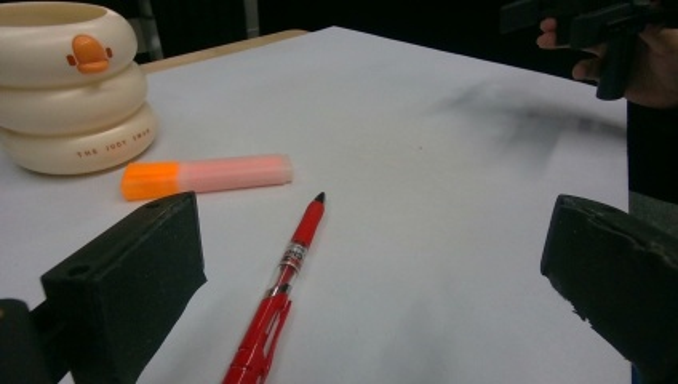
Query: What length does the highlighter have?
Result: roughly 11.2 centimeters
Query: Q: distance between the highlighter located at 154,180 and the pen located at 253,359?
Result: roughly 14.6 centimeters
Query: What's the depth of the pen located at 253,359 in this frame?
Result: roughly 14.6 centimeters
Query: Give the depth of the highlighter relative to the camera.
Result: roughly 23.2 centimeters
